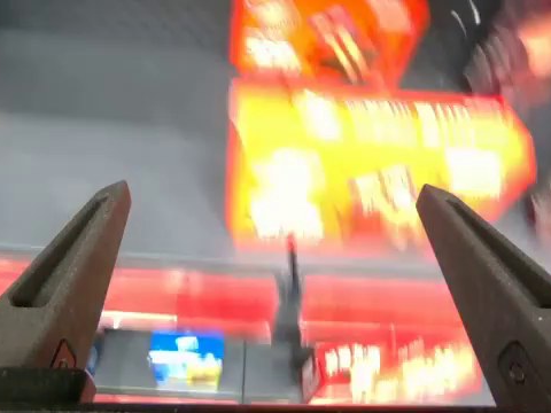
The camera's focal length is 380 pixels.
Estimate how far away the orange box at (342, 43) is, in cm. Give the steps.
Physical size ~ 19.8 cm
Edge pixels: (231, 43), (416, 43)
Apparent size = 416 - 231 = 185 px
Depth = focal length * physical size / apparent size = 380 * 19.8 / 185 = 40.7 cm
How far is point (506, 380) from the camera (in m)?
0.080
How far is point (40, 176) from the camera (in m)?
0.292
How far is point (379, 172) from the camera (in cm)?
23.1
